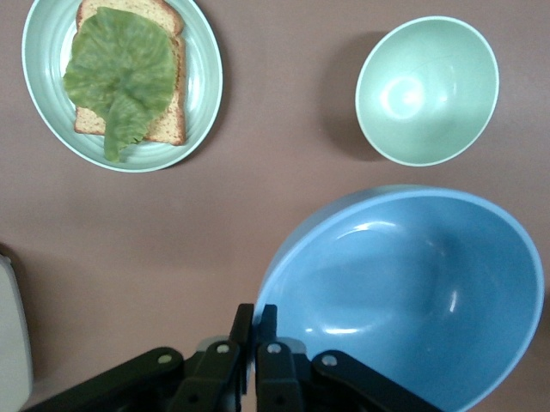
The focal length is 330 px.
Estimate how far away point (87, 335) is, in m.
0.45
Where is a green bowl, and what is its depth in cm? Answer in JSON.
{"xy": [426, 93], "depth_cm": 35.5}
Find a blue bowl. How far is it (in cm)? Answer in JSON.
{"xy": [413, 279], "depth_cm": 19.3}
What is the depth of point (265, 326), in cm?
13.8
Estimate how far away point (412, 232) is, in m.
0.18
